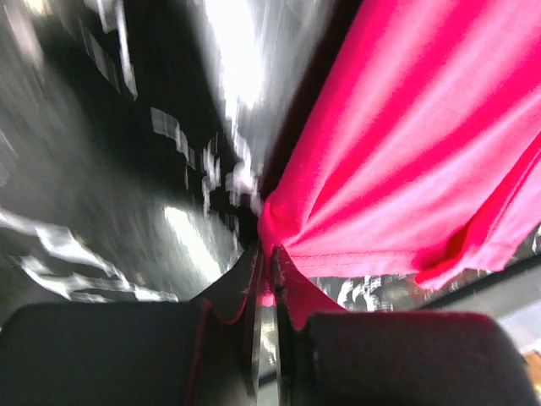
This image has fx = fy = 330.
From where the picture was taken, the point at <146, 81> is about 0.086 m away.
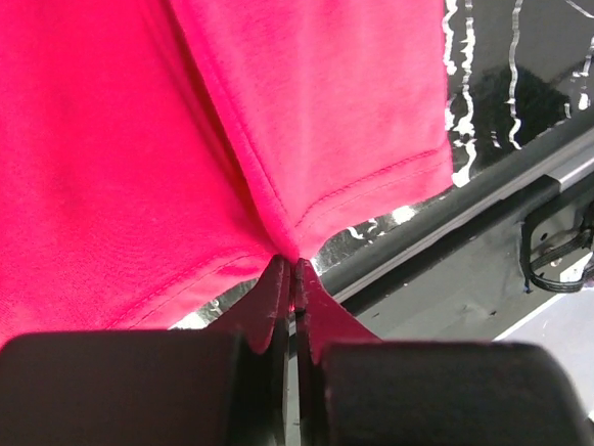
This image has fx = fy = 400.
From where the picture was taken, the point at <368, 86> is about 0.149 m away.
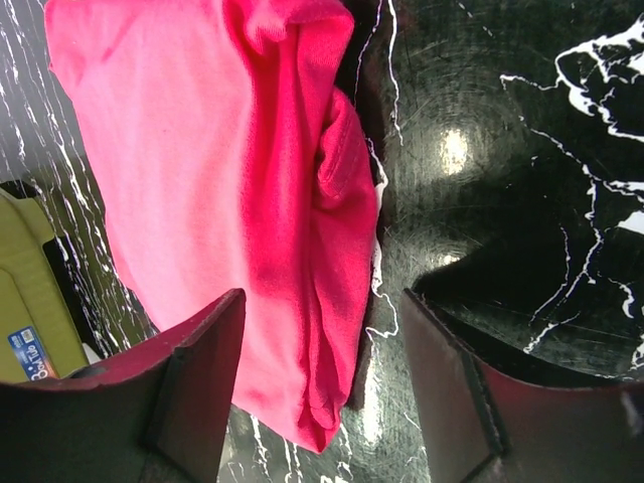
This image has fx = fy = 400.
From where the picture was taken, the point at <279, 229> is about 0.142 m away.
